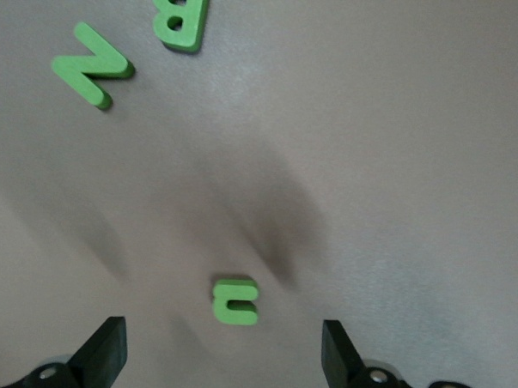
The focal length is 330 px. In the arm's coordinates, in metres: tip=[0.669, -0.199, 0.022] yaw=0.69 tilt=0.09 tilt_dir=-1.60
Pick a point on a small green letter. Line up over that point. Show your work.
Small green letter: pixel (235, 300)
Spot straight below the gripper: (228, 317)
Offset right in the picture: about 0.004 m
Offset up in the picture: about 0.006 m
Picture right, in the arm's axes = (cos(yaw), sin(yaw)) = (cos(0.69), sin(0.69)) = (0.771, 0.637)
Picture up, in the arm's axes = (-sin(yaw), cos(yaw)) = (-0.637, 0.771)
Move = offset right * picture right + offset up * picture up = 0.004 * (0.771, 0.637) + 0.006 * (-0.637, 0.771) = (-0.001, 0.007) m
New position = tip + move = (0.669, -0.199) + (-0.001, 0.007) = (0.668, -0.192) m
Length of the move = sqrt((-0.001)^2 + 0.007^2) = 0.007 m
Lined up to begin with (within 0.02 m)? 0.007 < 0.02, so yes
